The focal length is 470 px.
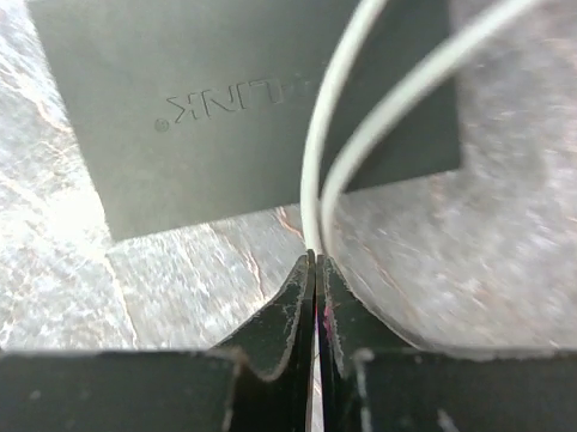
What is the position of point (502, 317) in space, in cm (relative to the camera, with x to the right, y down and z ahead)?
(12.2, 5.8, 26.0)

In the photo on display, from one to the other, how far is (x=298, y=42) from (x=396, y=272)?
13.0cm

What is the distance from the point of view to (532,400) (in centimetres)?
3.1

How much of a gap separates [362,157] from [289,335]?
128 millimetres

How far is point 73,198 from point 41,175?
0.68 inches

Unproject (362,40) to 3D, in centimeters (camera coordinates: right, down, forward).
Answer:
(2.9, -7.0, 18.3)

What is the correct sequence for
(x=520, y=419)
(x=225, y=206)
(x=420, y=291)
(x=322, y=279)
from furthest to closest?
(x=420, y=291) > (x=225, y=206) > (x=322, y=279) > (x=520, y=419)

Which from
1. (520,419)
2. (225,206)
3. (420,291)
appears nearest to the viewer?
(520,419)

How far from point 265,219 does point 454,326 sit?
125 mm

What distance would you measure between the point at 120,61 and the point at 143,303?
0.413 ft

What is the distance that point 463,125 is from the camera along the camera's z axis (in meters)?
0.220

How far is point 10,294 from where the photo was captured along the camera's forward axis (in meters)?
0.248

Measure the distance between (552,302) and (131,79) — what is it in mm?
246

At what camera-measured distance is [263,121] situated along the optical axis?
194 millimetres

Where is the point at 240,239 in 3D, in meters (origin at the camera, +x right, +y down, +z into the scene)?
(-0.024, 0.012, 0.240)

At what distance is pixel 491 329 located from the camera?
263 mm

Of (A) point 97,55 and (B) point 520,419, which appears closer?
(B) point 520,419

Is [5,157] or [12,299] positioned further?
[12,299]

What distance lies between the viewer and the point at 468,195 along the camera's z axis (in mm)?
233

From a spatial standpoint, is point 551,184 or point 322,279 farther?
point 551,184

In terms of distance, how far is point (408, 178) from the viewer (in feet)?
0.680

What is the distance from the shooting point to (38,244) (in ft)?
0.783

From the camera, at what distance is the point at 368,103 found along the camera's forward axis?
192 mm
